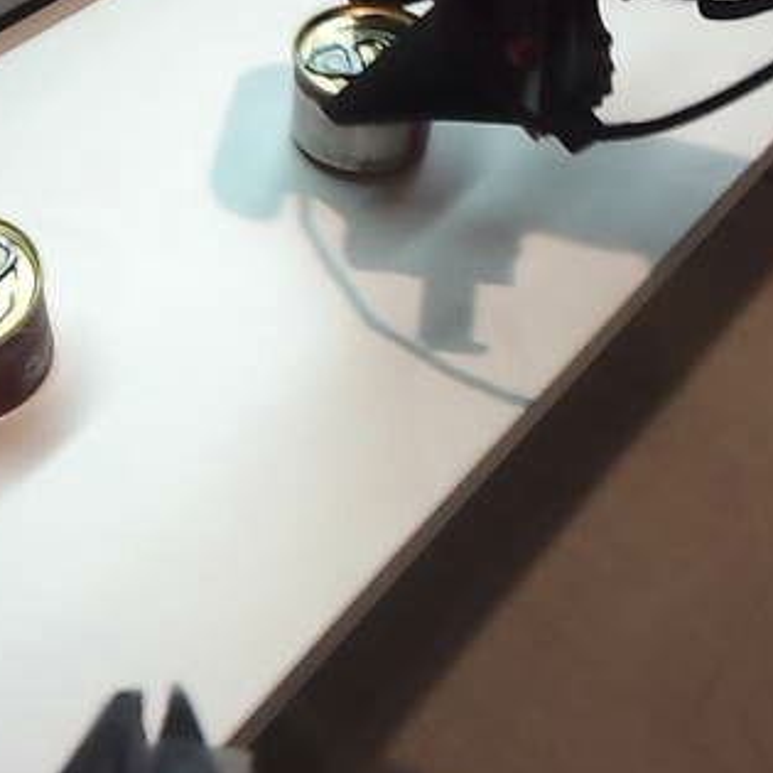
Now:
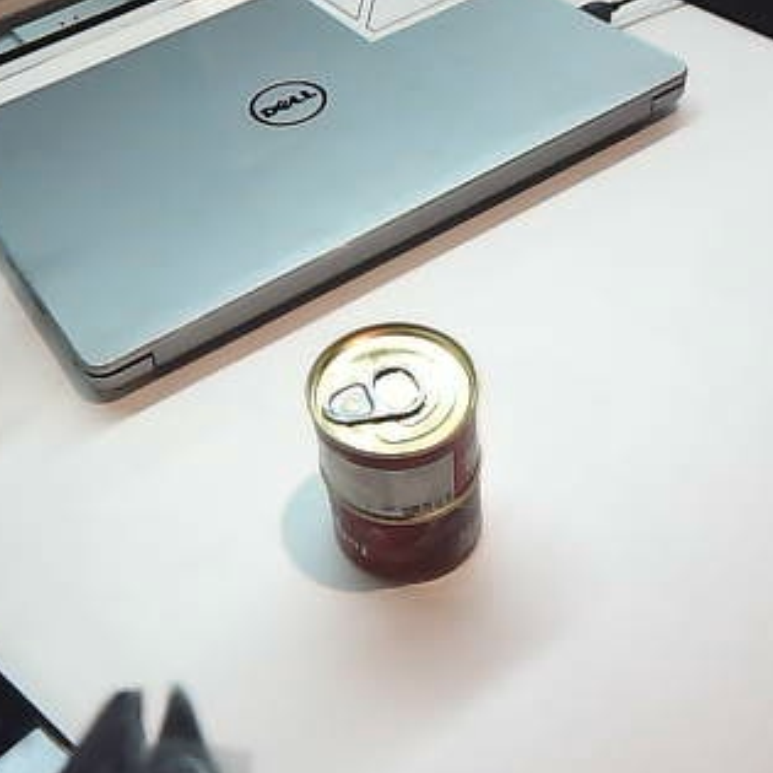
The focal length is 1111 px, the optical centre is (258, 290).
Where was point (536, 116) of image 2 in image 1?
out of view
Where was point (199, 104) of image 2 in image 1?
out of view
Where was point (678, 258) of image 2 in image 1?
[235, 57]
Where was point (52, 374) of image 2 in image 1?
out of view
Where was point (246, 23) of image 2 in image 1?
out of view
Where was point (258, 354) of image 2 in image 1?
out of view
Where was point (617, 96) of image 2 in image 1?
out of view
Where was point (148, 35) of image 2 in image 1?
out of view
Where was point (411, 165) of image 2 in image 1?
out of view
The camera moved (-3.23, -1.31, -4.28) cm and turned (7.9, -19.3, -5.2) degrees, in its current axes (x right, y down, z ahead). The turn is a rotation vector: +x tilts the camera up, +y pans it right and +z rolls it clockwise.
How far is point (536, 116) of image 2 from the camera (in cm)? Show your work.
Same point in image 1: out of view, so can't triangulate
Estimated depth ≈ 52.7 cm
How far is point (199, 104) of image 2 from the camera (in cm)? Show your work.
Same point in image 1: out of view, so can't triangulate
Estimated depth ≈ 58.4 cm
